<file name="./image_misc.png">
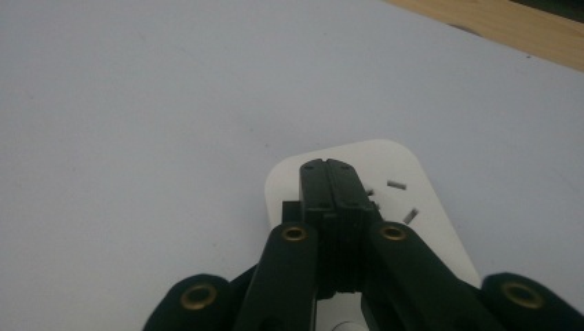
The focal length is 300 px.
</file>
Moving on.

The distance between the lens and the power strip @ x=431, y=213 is 4.5 inches.
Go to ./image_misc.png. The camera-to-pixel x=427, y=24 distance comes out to 8.8 inches.
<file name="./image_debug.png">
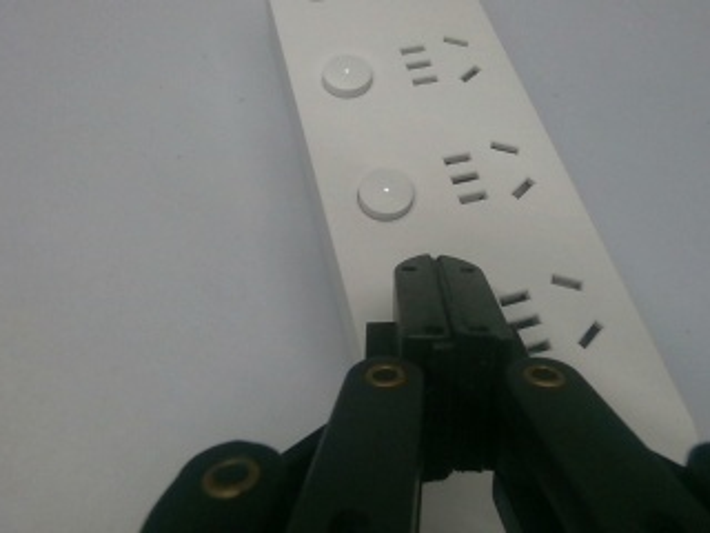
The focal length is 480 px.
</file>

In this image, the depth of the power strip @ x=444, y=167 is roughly 5.0 inches.
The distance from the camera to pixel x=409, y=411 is 2.5 inches.
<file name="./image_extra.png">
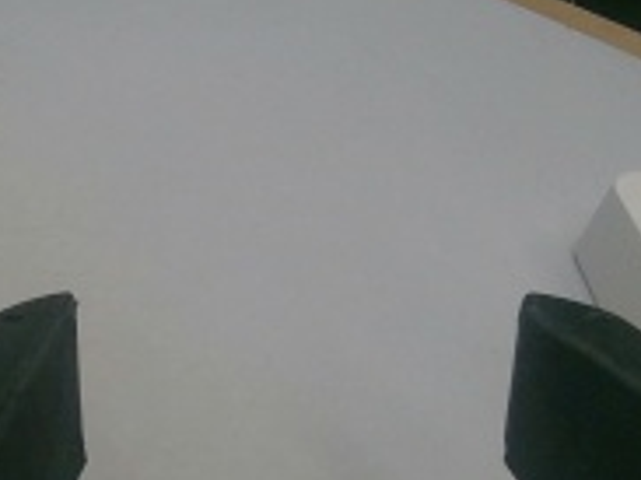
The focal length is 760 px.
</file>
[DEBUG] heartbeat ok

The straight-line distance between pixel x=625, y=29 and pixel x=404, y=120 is 9.2 inches.
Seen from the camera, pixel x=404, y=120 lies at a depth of 13.7 inches.
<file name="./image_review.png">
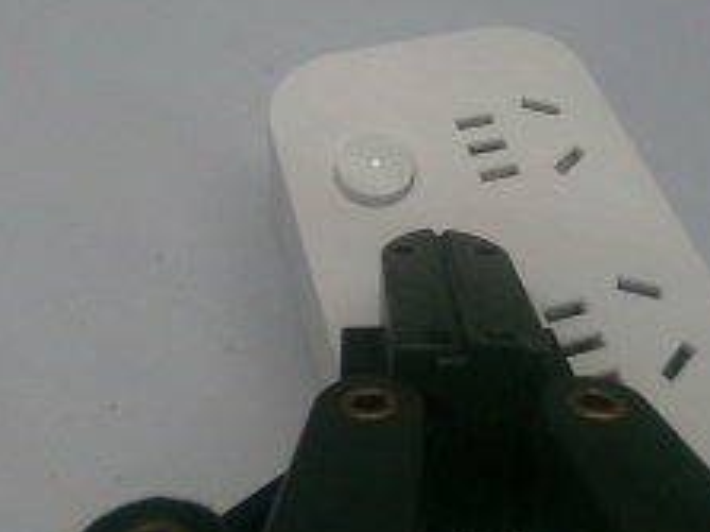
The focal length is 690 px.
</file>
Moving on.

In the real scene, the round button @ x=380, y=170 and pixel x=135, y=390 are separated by 2.5 inches, point to point.
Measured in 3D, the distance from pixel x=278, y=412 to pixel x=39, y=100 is 3.9 inches.
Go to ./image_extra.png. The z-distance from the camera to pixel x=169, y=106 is 12.5 inches.
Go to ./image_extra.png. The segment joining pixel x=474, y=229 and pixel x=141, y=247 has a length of 4.8 inches.
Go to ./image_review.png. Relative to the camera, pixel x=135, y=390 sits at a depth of 5.3 inches.
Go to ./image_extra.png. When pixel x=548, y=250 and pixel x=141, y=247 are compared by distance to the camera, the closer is pixel x=141, y=247.
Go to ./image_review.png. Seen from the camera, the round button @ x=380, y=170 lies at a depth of 4.8 inches.
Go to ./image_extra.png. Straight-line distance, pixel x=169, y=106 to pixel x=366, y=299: 5.1 inches.
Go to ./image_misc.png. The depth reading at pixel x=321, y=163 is 3.7 inches.
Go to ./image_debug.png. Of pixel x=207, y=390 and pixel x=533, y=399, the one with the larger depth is pixel x=207, y=390.
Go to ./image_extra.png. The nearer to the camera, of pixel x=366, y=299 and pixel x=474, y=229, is pixel x=366, y=299.
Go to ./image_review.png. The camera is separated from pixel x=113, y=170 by 6.3 inches.
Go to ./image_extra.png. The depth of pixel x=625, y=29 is 20.1 inches.
